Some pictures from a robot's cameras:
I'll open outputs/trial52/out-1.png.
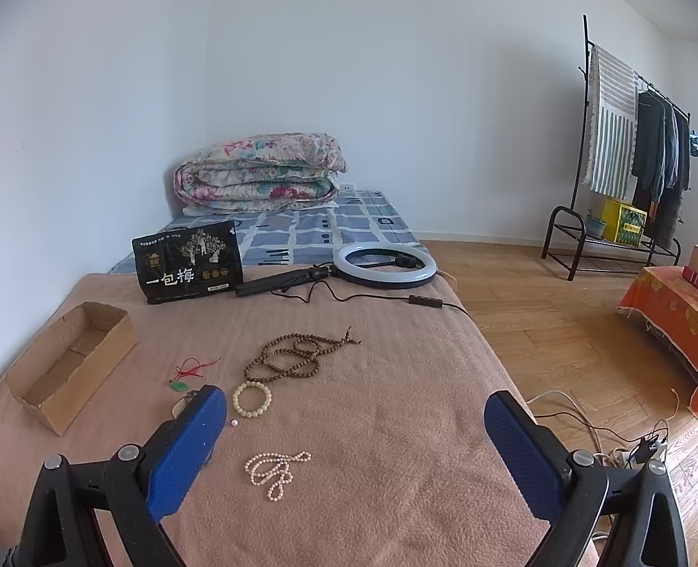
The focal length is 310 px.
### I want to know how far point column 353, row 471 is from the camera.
30.0 cm

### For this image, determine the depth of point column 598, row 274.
159.9 cm

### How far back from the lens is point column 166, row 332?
50.9 cm

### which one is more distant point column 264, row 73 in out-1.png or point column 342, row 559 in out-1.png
Point column 264, row 73 in out-1.png

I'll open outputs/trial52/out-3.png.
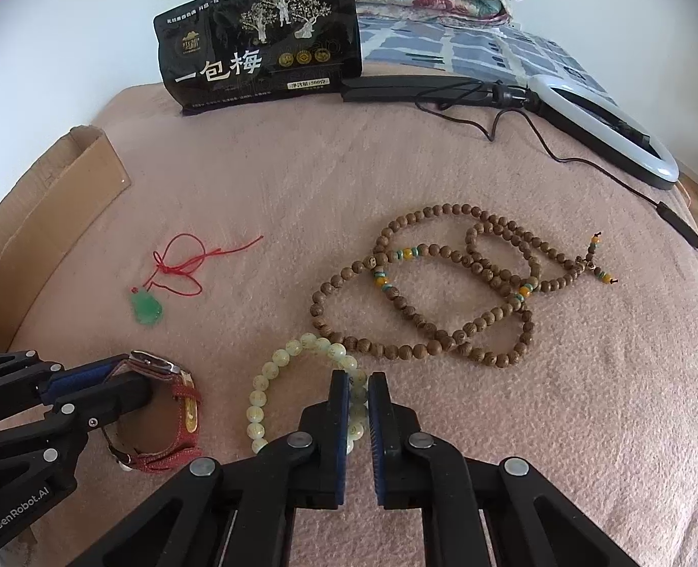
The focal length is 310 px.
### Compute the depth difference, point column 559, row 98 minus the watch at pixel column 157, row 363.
13.2 cm

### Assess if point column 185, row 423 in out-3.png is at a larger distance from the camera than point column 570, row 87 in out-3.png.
No

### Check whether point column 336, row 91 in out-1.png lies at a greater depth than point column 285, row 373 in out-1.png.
Yes

